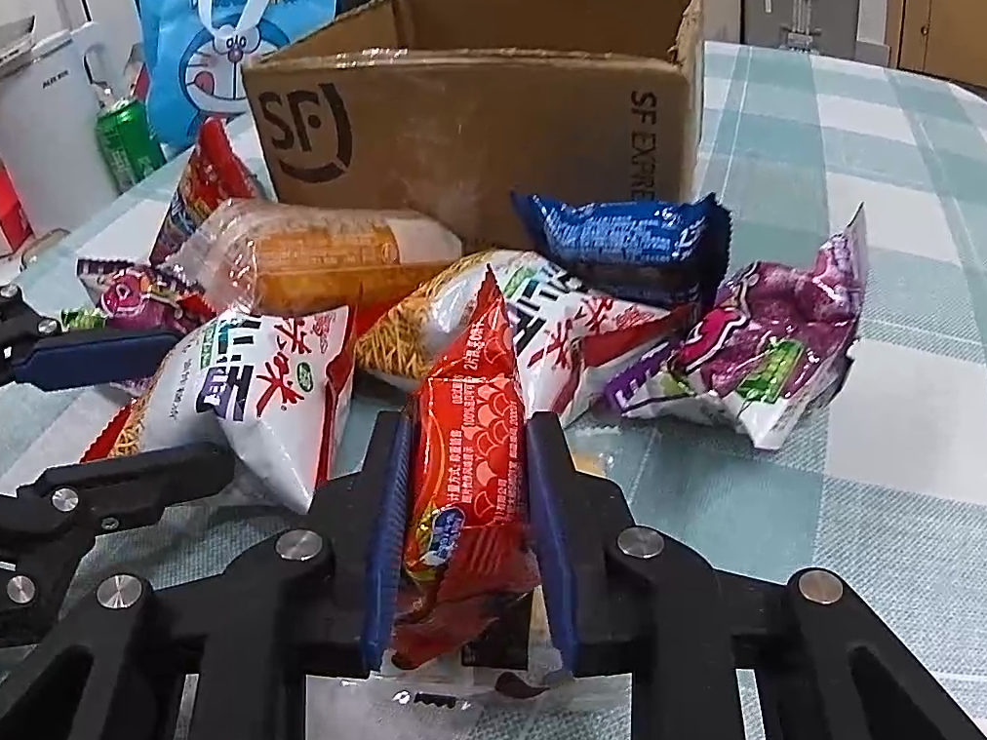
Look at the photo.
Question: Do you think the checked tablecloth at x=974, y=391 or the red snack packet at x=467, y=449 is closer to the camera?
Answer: Closer: the red snack packet

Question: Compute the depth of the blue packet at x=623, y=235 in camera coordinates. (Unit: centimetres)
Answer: Depth: 18.7 cm.

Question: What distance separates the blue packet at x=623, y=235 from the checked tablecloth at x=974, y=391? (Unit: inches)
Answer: approx 6.4 in

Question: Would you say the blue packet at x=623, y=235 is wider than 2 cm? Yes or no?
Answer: yes

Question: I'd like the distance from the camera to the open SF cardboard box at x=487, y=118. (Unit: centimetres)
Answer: It's roughly 21.6 cm from the lens.

